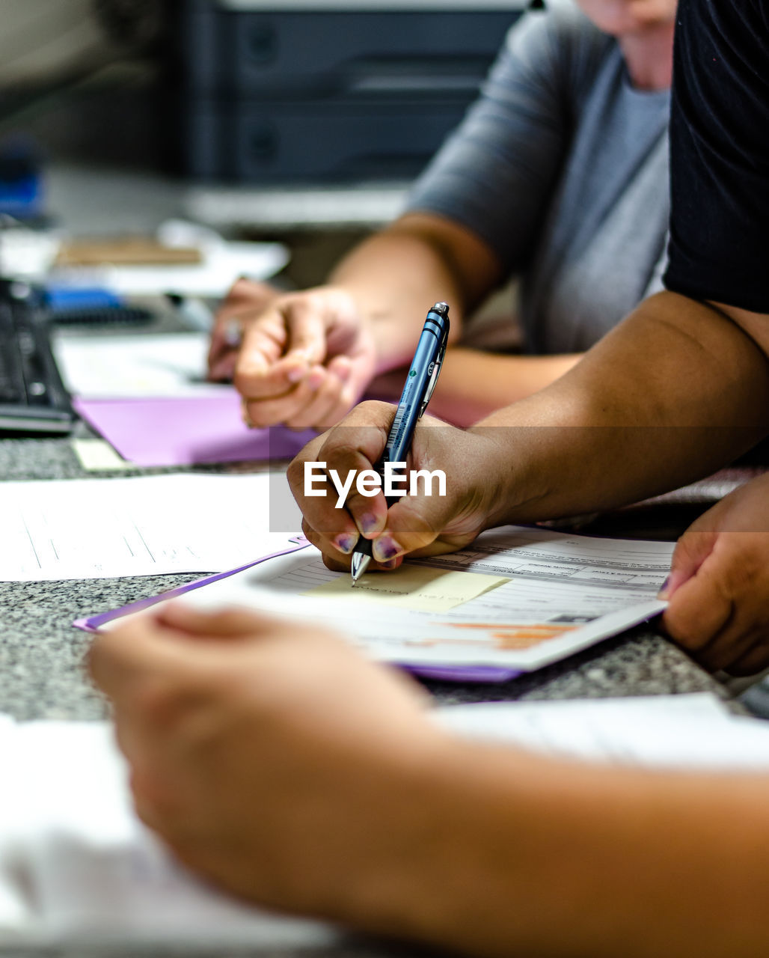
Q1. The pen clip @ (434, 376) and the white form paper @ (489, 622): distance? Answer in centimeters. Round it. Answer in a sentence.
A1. The pen clip @ (434, 376) and the white form paper @ (489, 622) sit about 14 cm from each other.

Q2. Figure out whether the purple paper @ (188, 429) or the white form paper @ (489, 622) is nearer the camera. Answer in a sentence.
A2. Between the purple paper @ (188, 429) and the white form paper @ (489, 622), the nearer to the camera turns out to be the white form paper.

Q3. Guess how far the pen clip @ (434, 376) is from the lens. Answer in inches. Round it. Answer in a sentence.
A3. The depth of the pen clip @ (434, 376) is 33 in.

